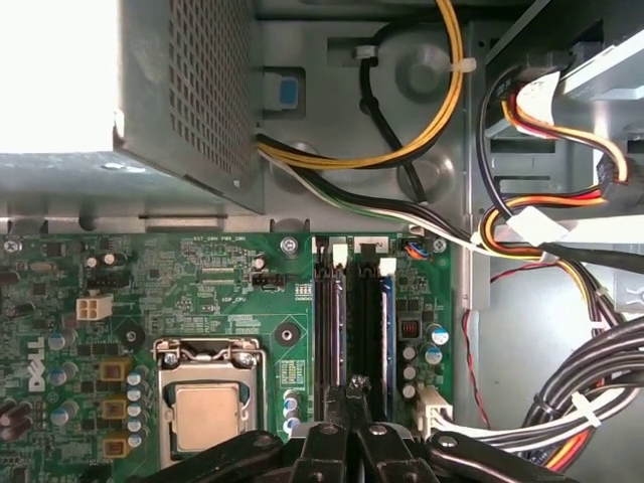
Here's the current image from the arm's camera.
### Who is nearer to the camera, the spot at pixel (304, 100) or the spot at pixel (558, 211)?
the spot at pixel (558, 211)

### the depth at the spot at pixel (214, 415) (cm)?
18.8 centimetres

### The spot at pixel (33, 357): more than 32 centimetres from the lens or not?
no

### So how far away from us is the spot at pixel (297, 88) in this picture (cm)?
20.2 centimetres

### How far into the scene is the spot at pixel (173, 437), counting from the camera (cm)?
18.9 centimetres

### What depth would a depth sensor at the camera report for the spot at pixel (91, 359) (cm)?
19.1 centimetres

